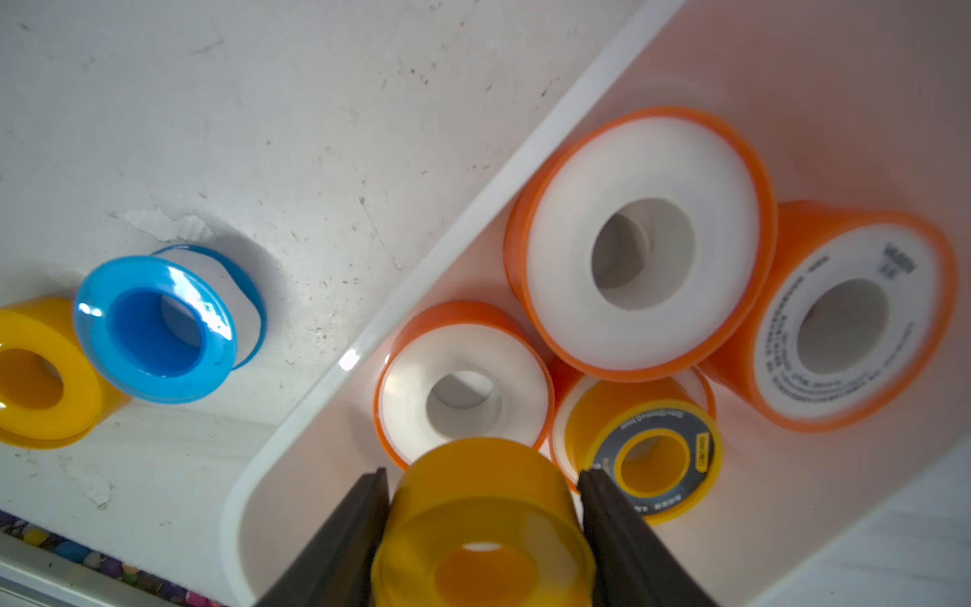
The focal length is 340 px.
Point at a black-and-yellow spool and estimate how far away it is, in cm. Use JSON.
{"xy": [642, 433], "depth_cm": 12.4}
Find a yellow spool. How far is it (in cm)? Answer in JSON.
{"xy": [473, 517], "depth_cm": 7.9}
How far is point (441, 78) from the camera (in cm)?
12.8
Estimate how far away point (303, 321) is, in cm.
14.9
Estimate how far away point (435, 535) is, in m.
0.080
